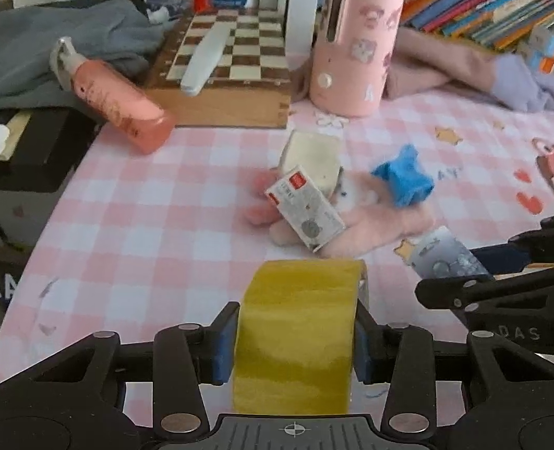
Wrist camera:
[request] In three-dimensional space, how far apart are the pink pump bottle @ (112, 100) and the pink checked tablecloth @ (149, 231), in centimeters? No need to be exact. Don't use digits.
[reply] thirteen centimetres
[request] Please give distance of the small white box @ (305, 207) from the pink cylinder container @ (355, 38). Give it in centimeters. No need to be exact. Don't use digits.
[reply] nineteen centimetres
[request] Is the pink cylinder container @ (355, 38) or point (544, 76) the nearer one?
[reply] the pink cylinder container @ (355, 38)
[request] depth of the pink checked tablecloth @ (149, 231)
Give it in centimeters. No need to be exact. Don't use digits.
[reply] twenty-eight centimetres
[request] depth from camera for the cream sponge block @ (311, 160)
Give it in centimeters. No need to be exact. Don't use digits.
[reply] twenty-nine centimetres
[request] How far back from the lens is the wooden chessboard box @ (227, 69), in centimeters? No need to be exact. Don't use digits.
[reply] thirty-seven centimetres
